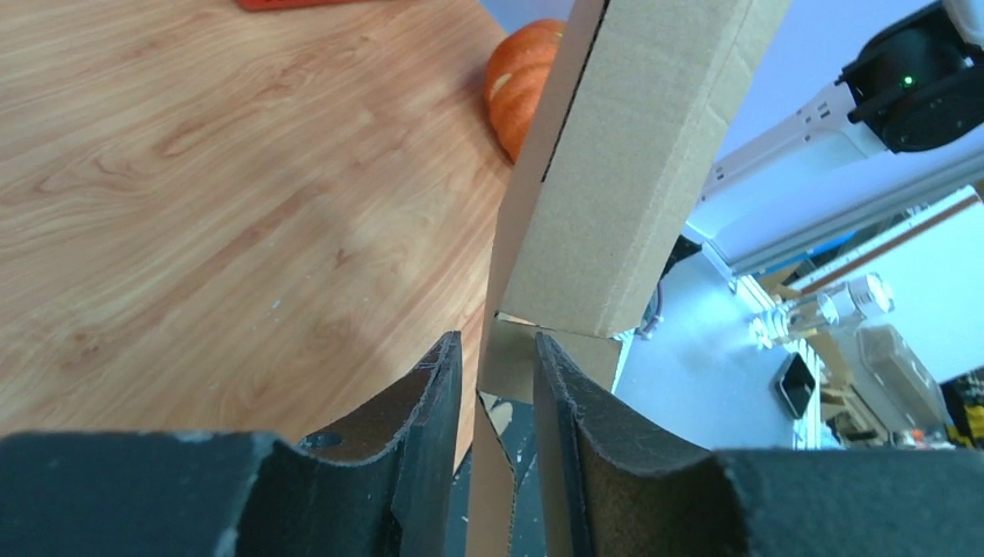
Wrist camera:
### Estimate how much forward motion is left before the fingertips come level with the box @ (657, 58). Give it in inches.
1.9 inches ahead.

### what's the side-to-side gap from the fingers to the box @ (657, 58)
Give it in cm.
Something like 4.3 centimetres to the right.

